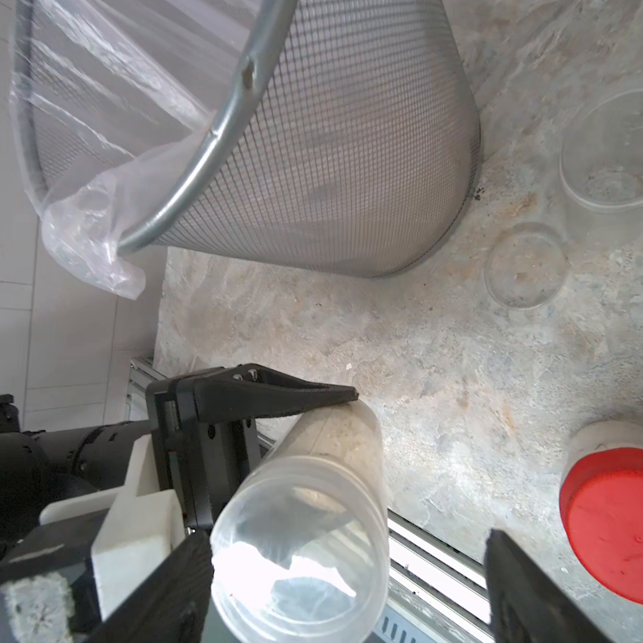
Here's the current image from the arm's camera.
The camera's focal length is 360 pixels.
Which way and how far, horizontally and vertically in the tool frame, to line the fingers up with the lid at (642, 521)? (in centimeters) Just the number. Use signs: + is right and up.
[15, -7]
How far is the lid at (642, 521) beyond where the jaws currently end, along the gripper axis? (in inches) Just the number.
3
